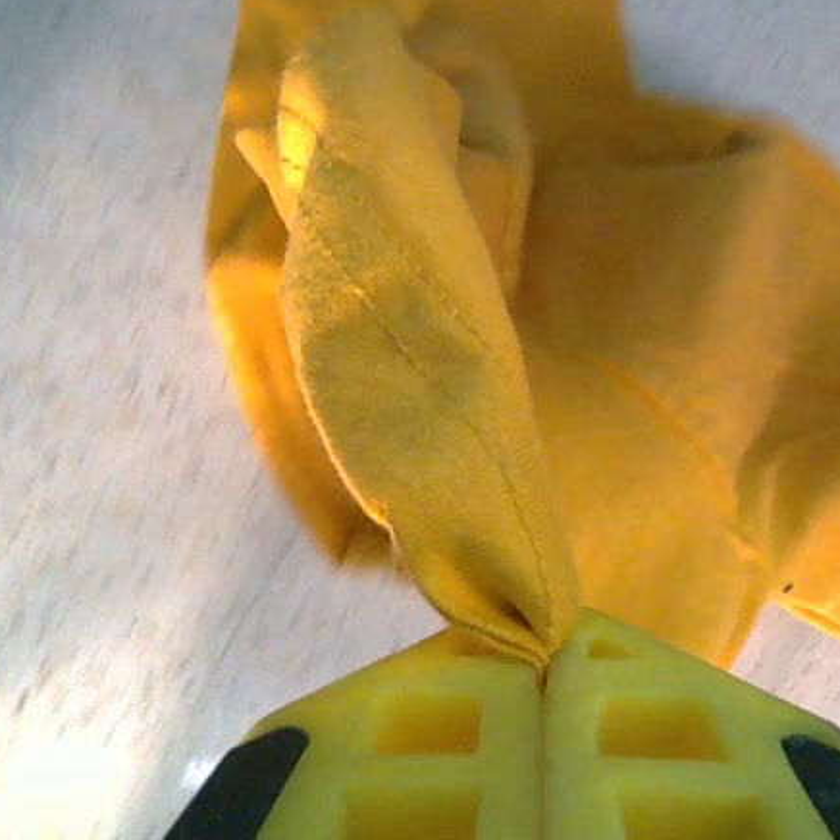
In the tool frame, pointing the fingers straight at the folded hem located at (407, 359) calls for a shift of 2 cm left and 3 cm up.
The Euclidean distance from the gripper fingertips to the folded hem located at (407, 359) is 4 cm.
